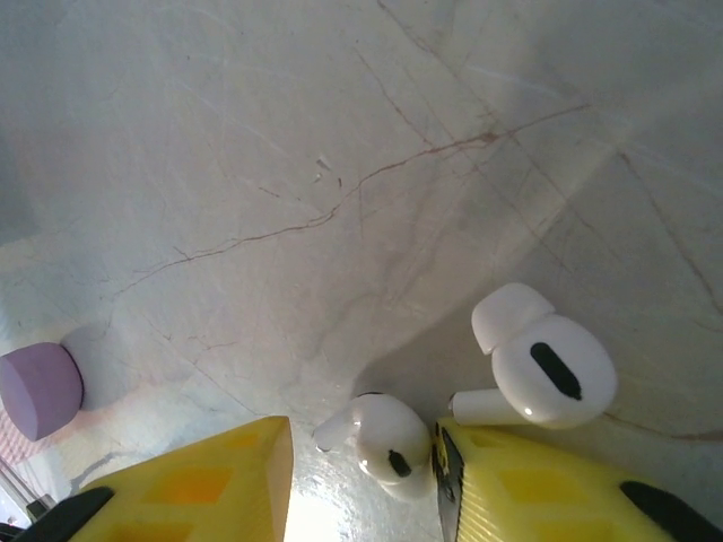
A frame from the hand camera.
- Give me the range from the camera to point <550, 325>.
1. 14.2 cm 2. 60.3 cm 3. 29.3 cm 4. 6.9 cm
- 4. 6.9 cm
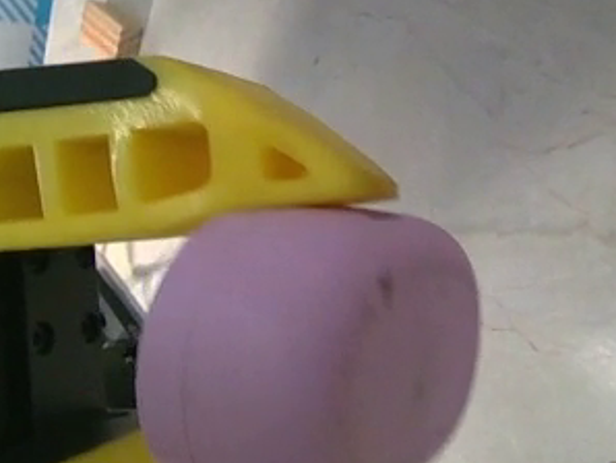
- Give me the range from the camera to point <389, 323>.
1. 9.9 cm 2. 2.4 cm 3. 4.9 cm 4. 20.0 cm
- 1. 9.9 cm
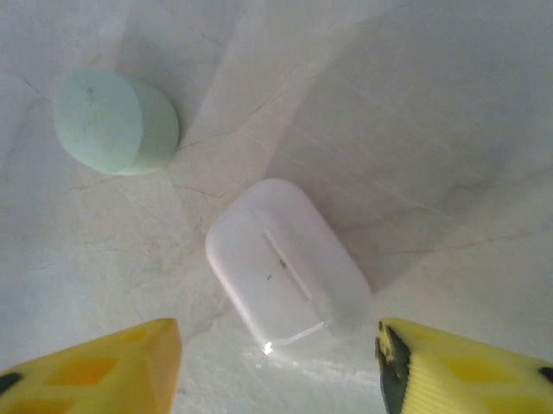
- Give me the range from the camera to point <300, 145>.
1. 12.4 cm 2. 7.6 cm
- 1. 12.4 cm
